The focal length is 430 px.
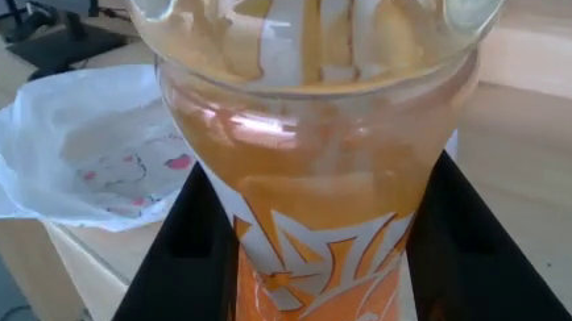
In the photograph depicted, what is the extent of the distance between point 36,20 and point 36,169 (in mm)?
715

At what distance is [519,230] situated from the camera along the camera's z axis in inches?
13.82

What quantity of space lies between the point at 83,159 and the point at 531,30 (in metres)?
0.56

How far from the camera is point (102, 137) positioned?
557mm

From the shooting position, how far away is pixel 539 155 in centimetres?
42.2

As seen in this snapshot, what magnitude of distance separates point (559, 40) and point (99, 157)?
56.5cm

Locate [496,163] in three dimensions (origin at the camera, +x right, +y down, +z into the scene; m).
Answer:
(0.207, 0.004, 0.421)

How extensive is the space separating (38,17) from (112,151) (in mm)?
673

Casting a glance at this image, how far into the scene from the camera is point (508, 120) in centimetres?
48.0

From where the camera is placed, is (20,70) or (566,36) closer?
(566,36)

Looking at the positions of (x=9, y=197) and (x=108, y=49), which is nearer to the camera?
(x=9, y=197)

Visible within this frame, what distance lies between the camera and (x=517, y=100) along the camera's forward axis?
508mm

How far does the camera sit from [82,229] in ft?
1.31

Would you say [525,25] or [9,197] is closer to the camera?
[9,197]

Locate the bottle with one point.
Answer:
[315, 170]

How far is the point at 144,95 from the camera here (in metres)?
0.60

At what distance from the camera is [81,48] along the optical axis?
0.86 m

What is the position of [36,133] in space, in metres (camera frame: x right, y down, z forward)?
(-0.284, -0.030, 0.480)
